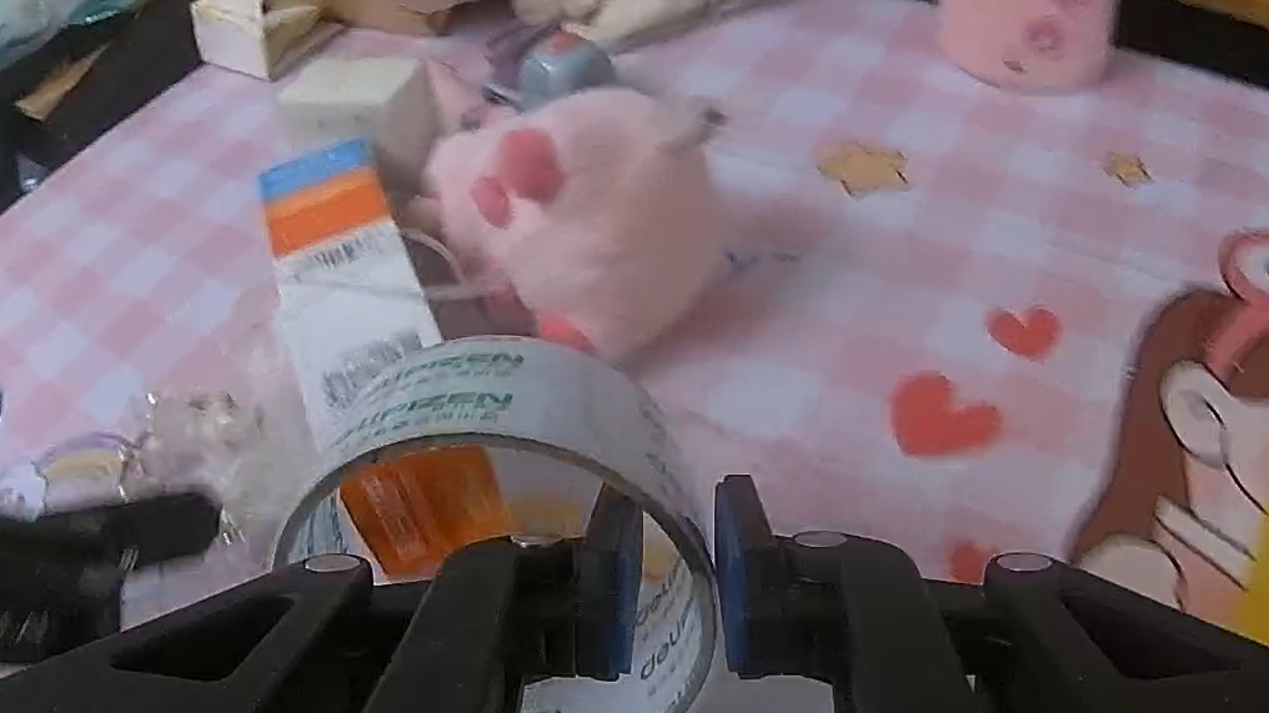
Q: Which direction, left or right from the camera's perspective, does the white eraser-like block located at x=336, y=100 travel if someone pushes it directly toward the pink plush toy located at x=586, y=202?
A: right
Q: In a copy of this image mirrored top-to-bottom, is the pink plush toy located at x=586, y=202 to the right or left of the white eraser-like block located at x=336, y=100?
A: right
